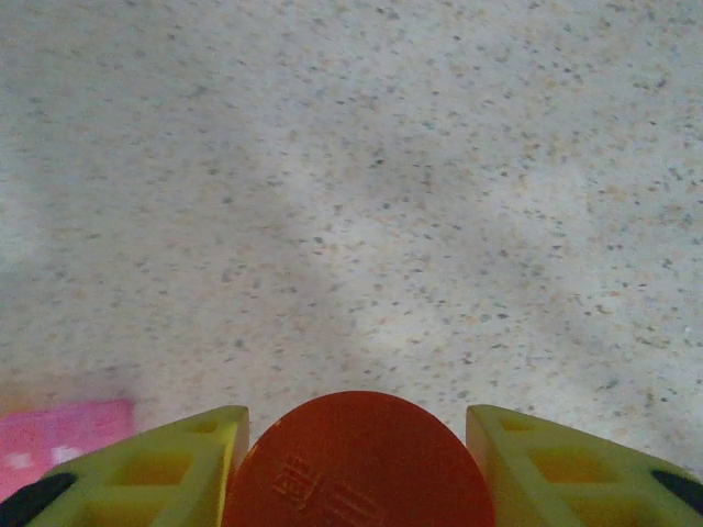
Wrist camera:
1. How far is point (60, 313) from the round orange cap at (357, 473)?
That's roughly 212 millimetres.
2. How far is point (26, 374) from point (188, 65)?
That's roughly 182 millimetres.
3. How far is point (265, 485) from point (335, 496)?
That's roughly 12 millimetres.
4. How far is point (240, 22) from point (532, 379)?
That's roughly 215 millimetres.
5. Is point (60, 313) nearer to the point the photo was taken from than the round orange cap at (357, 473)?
no
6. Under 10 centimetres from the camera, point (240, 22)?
no
